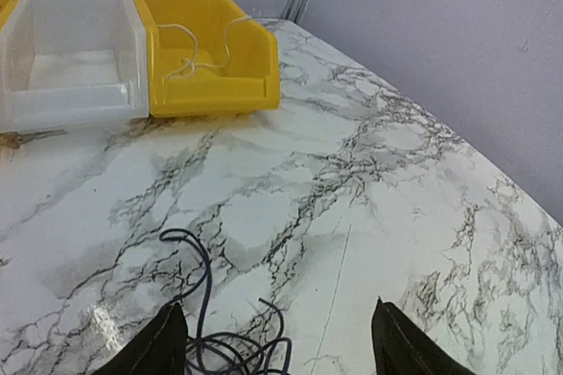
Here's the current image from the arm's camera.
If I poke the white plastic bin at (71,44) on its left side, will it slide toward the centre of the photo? Yes
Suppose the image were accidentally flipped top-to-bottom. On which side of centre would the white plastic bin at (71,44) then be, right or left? Left
